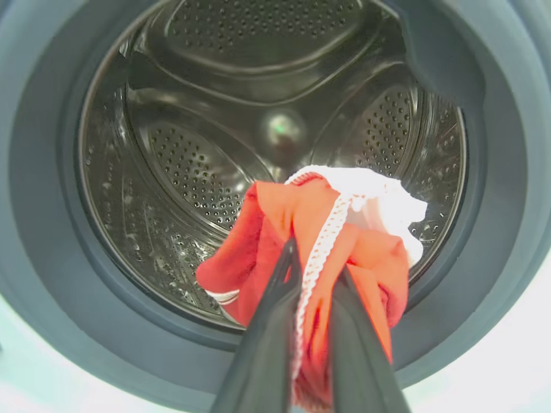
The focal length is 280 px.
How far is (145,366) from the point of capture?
0.794 feet

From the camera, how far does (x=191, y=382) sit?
0.786 ft

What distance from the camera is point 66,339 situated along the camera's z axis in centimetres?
22.2

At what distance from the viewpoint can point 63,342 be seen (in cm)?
22.1

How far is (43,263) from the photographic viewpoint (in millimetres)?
202

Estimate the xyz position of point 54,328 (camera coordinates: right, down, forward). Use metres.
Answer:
(-0.163, 0.090, 0.216)

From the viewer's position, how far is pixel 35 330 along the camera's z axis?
0.691ft

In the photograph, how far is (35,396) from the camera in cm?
25.1

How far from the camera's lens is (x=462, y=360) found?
205 mm

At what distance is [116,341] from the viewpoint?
0.237 m
